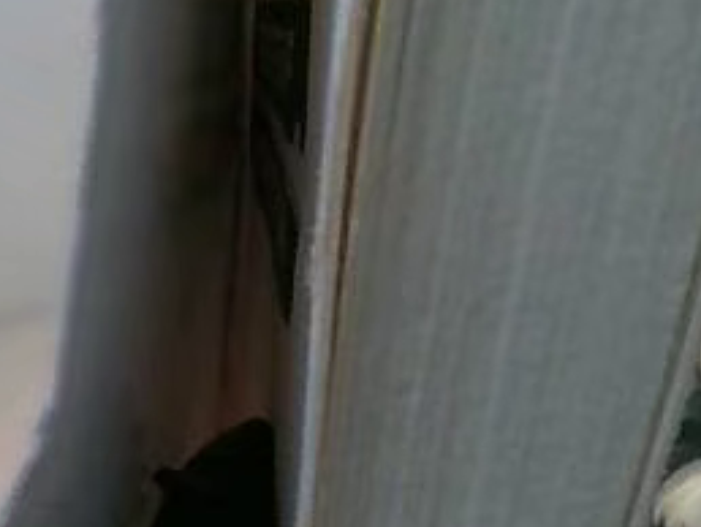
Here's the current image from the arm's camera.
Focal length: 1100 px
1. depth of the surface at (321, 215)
6.0 centimetres.
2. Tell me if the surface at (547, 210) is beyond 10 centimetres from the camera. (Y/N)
N.
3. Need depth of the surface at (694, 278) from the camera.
6.0 centimetres.
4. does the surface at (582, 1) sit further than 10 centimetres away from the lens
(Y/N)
N.
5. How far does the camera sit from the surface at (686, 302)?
6.0 centimetres.
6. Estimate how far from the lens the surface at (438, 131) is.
5.7 centimetres.
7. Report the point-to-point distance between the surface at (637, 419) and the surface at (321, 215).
2.0 centimetres.
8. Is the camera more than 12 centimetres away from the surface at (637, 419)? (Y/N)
N.
